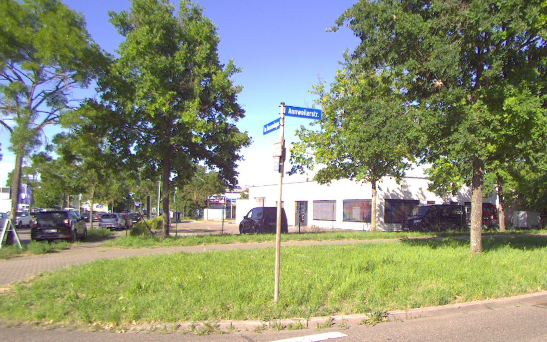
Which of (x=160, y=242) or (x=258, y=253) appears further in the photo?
(x=160, y=242)

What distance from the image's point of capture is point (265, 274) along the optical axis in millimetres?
8221

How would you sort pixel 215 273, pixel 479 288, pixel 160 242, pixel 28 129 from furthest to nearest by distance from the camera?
pixel 160 242 → pixel 28 129 → pixel 215 273 → pixel 479 288

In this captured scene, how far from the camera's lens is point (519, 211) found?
126 ft

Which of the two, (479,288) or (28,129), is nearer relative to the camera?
(479,288)

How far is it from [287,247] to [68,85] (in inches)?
334

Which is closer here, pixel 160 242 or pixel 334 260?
pixel 334 260

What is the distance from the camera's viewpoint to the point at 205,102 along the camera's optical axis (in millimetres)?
17983

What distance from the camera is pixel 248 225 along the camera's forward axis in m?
23.3

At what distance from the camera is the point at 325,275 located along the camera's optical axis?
27.5 ft

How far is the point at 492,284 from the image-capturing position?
24.5 feet

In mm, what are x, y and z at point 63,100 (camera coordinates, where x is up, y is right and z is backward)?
(2273, -7144, -15154)

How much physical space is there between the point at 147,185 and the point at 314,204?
2550 centimetres

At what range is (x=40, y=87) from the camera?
16617 mm

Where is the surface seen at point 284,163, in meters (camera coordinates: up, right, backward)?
(0.11, 0.16, -6.29)

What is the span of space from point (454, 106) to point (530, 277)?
496cm

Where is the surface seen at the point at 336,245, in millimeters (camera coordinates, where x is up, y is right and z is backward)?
(-2502, 2219, -14672)

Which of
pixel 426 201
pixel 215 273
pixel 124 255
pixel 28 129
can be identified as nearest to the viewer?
pixel 215 273

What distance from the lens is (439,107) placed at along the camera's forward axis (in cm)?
1154

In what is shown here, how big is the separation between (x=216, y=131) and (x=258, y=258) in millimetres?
7776

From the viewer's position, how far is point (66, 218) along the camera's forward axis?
2038 centimetres

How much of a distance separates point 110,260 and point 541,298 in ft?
32.8

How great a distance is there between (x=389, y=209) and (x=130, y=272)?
28706mm
